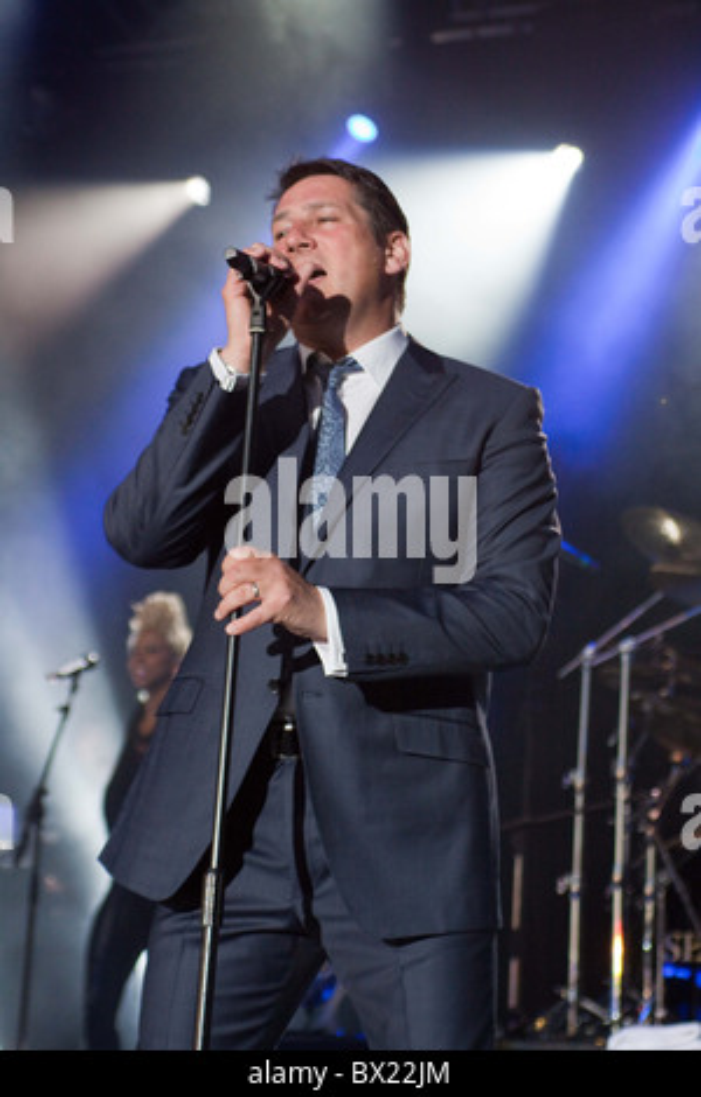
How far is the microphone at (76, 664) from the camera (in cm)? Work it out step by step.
Edge pixels: (48, 680), (99, 655)
Real span across the line of sight ~ 21.5 cm
Apparent span = sqrt((99 - 48)**2 + (680 - 655)**2) = 57 px
Focal length ~ 1180 px
Depth = focal length * real span / apparent span = 1180 * 21.5 / 57 = 445.1 cm
